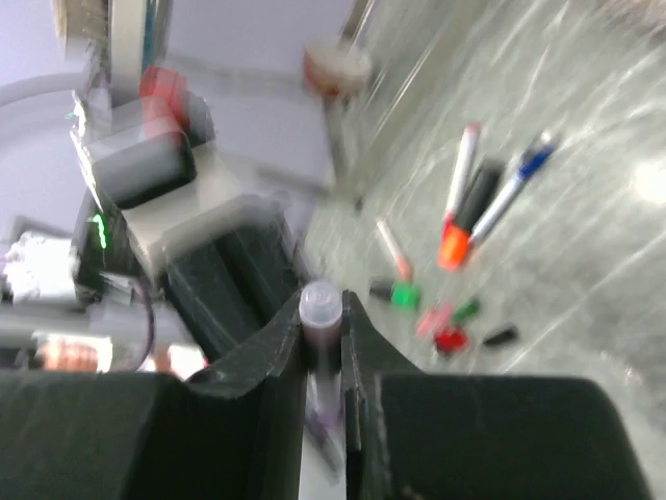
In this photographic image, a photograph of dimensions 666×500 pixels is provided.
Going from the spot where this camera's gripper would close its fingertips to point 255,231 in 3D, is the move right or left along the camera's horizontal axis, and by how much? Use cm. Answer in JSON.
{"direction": "left", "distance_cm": 3.9}

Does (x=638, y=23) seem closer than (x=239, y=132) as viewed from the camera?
Yes

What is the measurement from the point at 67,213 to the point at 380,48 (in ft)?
2.124

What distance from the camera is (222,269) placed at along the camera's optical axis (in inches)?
8.13

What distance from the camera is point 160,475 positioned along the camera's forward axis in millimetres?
37

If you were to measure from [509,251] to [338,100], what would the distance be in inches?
17.17

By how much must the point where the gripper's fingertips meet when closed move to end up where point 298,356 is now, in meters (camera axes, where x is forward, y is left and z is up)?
(-0.047, 0.005, -0.009)

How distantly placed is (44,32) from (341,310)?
0.771m

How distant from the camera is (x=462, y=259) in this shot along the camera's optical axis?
1.333 ft

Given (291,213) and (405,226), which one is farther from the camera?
(291,213)

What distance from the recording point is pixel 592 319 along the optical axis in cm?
27.3

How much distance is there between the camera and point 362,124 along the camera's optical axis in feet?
2.321

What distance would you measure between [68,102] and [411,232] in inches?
24.60

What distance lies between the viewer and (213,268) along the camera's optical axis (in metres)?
0.205

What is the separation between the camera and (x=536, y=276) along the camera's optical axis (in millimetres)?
322

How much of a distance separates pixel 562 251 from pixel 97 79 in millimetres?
579

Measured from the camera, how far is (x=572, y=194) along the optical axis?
1.005 ft

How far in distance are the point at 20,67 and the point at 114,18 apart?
367 millimetres

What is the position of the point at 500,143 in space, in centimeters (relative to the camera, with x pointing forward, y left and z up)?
(39.1, -15.3, 10.0)

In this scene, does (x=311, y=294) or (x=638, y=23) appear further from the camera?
(x=638, y=23)

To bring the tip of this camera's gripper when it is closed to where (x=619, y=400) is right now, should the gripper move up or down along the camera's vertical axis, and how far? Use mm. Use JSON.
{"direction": "down", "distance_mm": 75}

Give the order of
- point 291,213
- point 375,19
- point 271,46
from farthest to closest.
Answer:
1. point 291,213
2. point 271,46
3. point 375,19

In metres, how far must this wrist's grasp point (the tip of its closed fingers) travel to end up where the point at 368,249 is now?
0.455

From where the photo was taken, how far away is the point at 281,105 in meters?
0.814

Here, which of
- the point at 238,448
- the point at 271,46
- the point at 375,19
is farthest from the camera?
the point at 271,46

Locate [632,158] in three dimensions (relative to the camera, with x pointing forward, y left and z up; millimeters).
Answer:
(270, -194, 59)

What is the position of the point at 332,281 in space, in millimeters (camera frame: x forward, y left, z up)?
(704, 14, -58)
